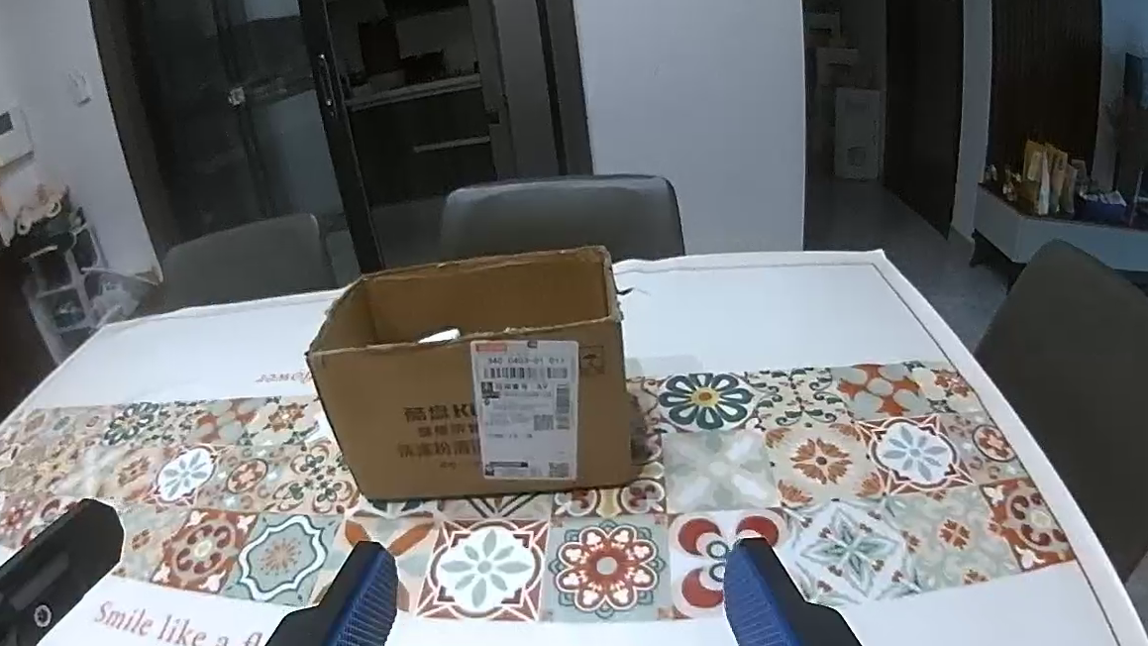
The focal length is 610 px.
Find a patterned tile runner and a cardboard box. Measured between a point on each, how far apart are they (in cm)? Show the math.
Patterned tile runner: at (883, 484), depth ≈ 44.0 cm
Cardboard box: at (513, 404), depth ≈ 43.5 cm
Offset in the image plane ≈ 30.1 cm
Depth offset = 44.0 − 43.5 = 0.5 cm
Straight-line distance = √(offset in the image plane² + depth offset²) = √(30.1² + 0.5²) = 30.1 cm
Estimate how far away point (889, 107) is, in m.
2.946
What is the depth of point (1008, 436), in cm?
45.3
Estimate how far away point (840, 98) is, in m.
2.995
